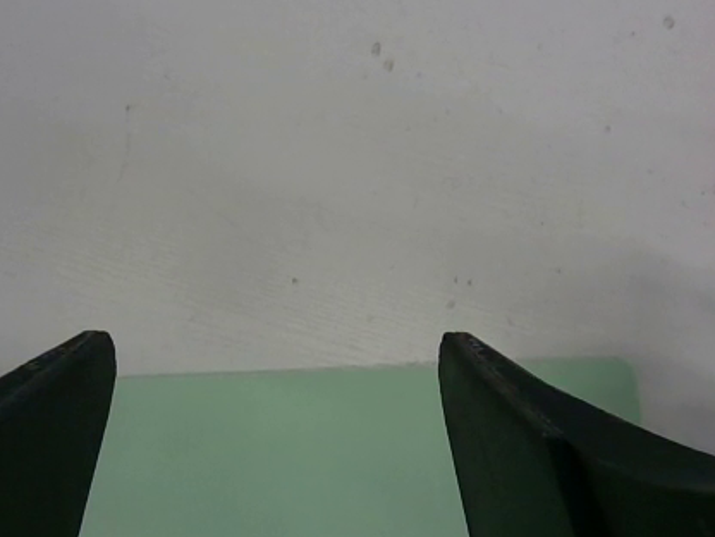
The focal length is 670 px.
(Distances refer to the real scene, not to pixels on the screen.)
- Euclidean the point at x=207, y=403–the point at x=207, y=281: 6 centimeters
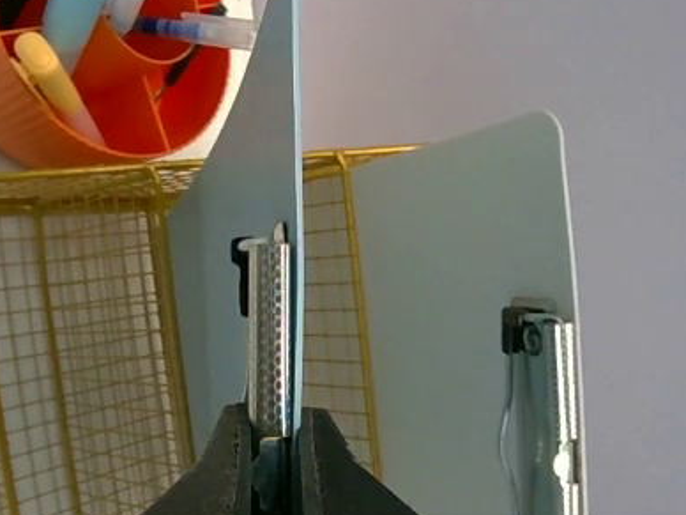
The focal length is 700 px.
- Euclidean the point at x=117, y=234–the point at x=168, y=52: 13 centimeters
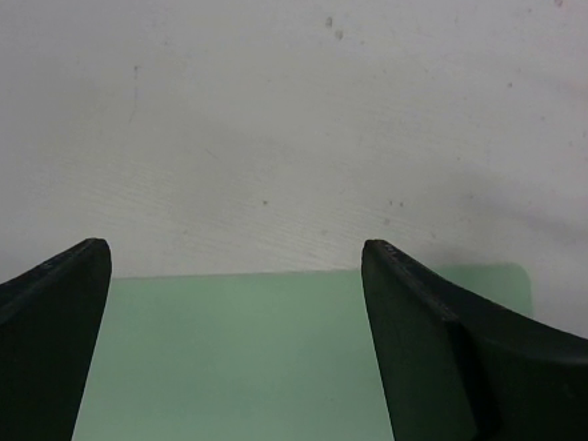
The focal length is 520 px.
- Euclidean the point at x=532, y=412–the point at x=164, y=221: 29 centimeters
